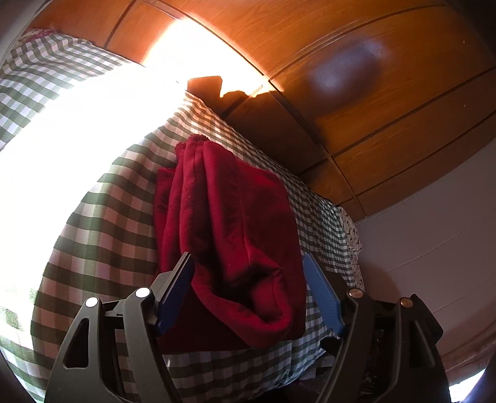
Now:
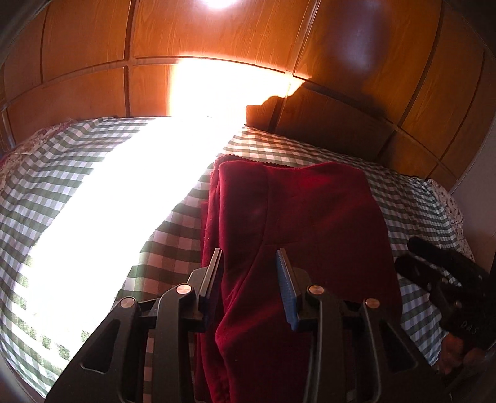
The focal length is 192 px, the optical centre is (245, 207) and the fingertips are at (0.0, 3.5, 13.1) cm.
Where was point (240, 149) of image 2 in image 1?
[196, 126]
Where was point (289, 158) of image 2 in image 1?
[233, 151]
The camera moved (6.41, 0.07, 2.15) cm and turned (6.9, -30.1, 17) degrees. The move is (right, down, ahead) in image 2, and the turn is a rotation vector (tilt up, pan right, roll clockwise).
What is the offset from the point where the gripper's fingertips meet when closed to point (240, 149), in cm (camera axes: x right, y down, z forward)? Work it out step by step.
Match in image 1: (196, 126)
Lens distortion: too large to triangulate
Depth by eye: about 33.8 cm
Right of the camera: about -1.1 cm
Down from the camera: about -10.6 cm
Offset = (right, down, depth) - fingertips = (-1.1, -10.6, 33.8) - (0.0, 3.5, 13.1) = (-1.1, -14.1, 20.7) cm
If I closed now, would that point be between the fingertips? no
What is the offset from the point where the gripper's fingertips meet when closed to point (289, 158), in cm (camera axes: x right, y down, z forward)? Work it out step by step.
Match in image 1: (233, 151)
Lens distortion: too large to triangulate
Depth by eye: about 35.1 cm
Right of the camera: about 8.4 cm
Down from the camera: about -9.3 cm
Offset = (right, down, depth) - fingertips = (8.4, -9.3, 35.1) - (0.0, 3.5, 13.1) = (8.4, -12.8, 22.0) cm
If I closed now, would that point be between the fingertips? no
